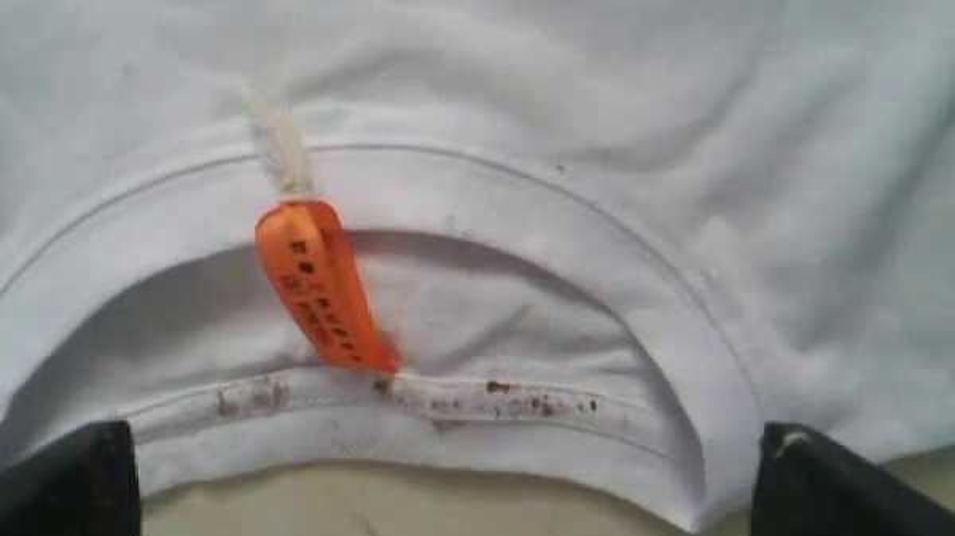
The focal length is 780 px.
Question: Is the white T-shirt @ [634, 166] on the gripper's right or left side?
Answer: right

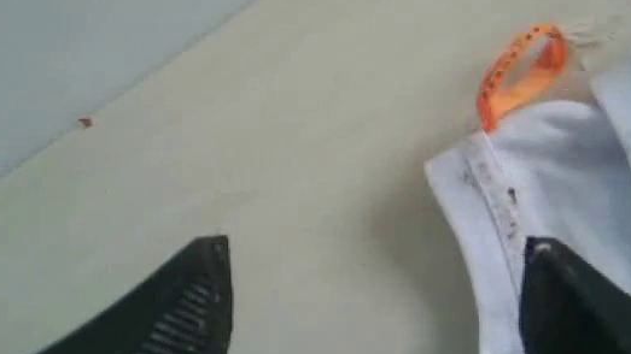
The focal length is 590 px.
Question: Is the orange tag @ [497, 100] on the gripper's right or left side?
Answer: right

